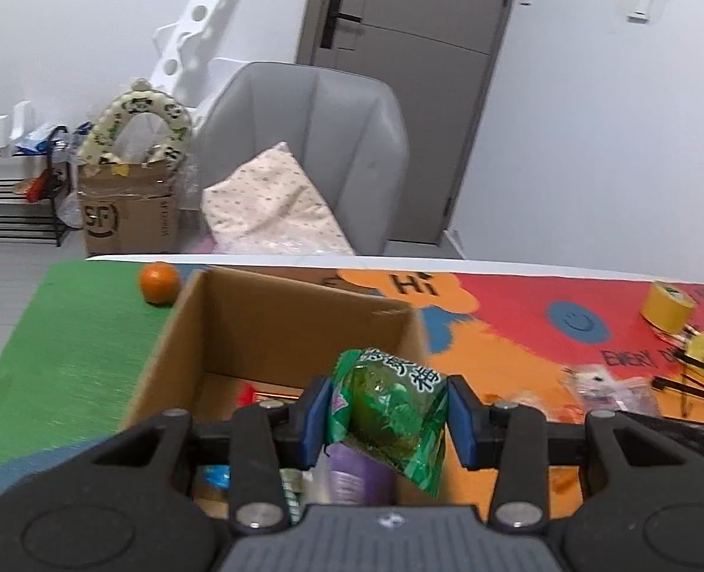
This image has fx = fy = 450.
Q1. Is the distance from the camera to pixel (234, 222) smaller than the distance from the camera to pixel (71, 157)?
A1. Yes

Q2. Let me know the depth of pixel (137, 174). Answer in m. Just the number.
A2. 1.47

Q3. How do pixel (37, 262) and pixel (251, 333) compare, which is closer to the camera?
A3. pixel (251, 333)

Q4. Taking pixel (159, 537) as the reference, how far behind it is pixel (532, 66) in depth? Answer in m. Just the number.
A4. 1.45

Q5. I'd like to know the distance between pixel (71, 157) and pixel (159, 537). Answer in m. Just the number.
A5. 1.79

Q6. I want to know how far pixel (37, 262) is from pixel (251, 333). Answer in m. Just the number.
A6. 1.80

